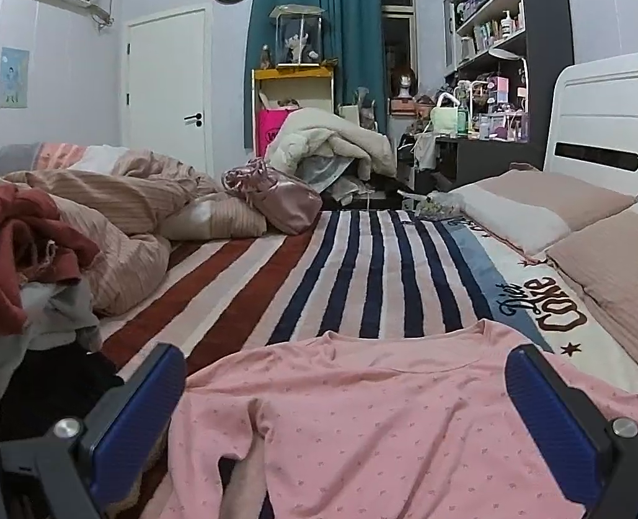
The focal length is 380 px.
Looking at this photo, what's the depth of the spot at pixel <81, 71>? approximately 2.371 m
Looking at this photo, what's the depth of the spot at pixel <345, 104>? approximately 2.740 m
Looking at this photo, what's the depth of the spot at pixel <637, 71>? approximately 0.740 m
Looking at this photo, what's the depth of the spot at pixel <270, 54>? approximately 2.631 m
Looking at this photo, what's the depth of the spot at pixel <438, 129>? approximately 1.942 m
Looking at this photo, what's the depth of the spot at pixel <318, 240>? approximately 1.075 m
